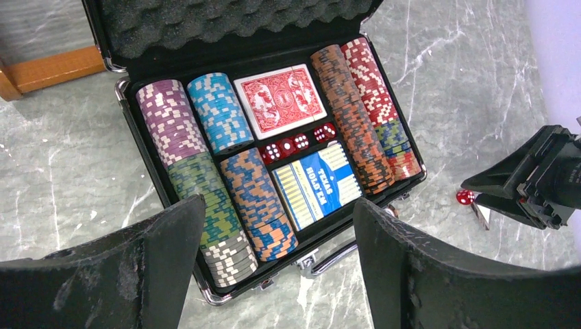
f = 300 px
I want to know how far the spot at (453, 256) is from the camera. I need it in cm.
approx. 7.6 centimetres
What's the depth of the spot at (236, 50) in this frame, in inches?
approx. 11.1 inches
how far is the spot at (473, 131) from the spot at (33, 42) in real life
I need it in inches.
approx. 22.9 inches
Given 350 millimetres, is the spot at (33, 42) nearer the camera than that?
yep
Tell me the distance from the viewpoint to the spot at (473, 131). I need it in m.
approx. 0.492 metres
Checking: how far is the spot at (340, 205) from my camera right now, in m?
approx. 0.317 metres
